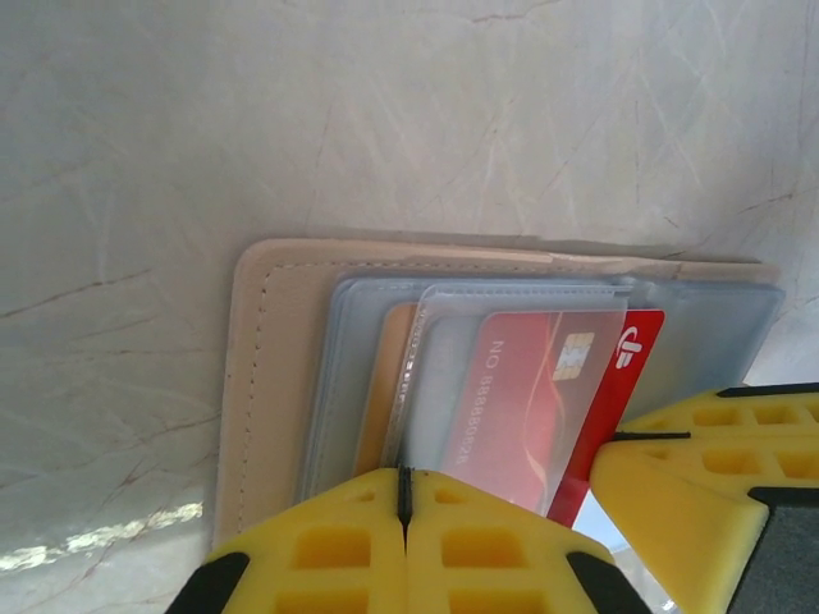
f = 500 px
What forward advance puts the fingertips level with the red credit card at (539, 363)? (Unit: cm)
1.8 centimetres
Determine, in the wrist camera frame, whether the TCP must shift up or down to point straight at the red credit card at (539, 363).
Up
What is the lateral distance, with direction, from the gripper tips to the red credit card at (539, 363)? (Unit: cm)
Right: 2.7 centimetres
